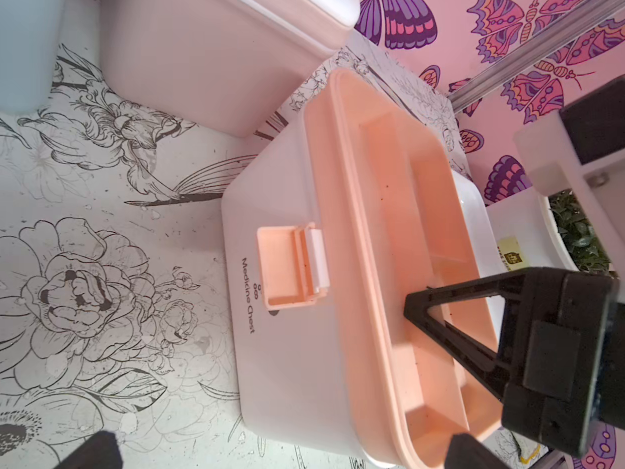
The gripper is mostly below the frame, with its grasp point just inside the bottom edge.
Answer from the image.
Prompt: how far is the hand from the peach latch at 296,283 at the finger tips
Roughly is fine.
Response: 98 mm

